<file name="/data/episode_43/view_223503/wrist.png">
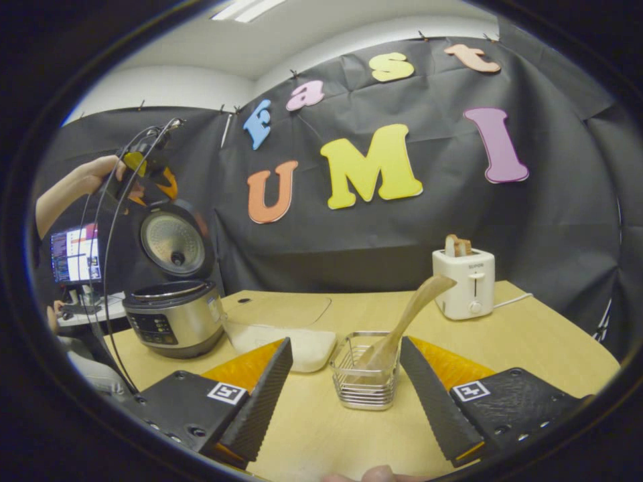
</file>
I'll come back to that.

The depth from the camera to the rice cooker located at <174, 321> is 13.7 inches.
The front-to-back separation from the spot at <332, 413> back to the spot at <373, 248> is 20.4 inches.
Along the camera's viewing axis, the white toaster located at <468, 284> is 15.6 inches out.
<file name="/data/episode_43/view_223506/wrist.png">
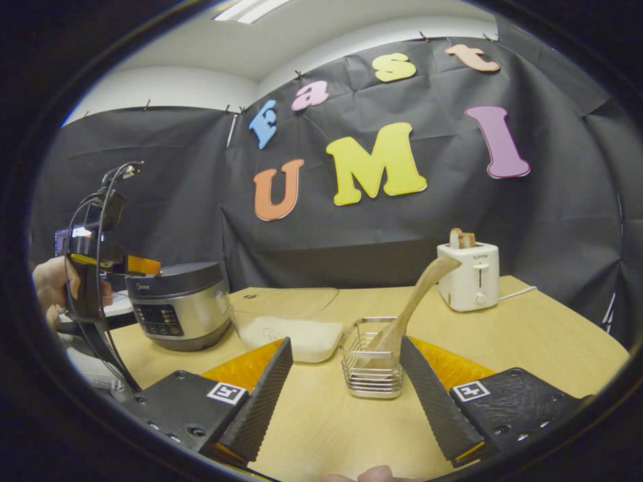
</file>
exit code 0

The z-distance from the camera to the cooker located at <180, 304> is 14.4 inches.
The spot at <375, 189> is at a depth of 28.8 inches.
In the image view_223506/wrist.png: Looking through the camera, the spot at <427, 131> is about 23.7 inches away.
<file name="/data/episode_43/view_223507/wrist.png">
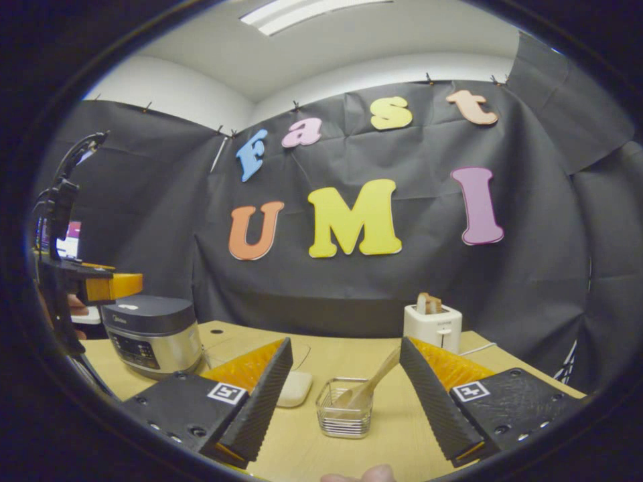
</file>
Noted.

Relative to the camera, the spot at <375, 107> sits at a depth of 33.8 inches.
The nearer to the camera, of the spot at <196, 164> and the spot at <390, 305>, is the spot at <390, 305>.
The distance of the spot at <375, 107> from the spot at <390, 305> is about 39.6 inches.
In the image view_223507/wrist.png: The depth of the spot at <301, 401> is 11.9 inches.
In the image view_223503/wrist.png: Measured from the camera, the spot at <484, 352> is 10.2 inches away.
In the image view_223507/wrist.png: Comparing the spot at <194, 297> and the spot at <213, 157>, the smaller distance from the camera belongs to the spot at <194, 297>.
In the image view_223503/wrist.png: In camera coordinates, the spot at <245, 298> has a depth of 34.4 inches.
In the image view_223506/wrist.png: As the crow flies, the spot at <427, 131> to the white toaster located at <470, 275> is 21.7 inches.
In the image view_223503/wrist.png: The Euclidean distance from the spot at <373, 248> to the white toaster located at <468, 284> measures 14.4 inches.
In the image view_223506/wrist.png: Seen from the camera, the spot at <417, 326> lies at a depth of 16.0 inches.
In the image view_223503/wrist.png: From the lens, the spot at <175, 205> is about 17.7 inches away.
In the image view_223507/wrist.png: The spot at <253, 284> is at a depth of 35.9 inches.
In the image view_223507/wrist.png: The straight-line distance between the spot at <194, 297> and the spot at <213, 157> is 42.0 inches.
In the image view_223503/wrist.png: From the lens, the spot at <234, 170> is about 45.4 inches away.
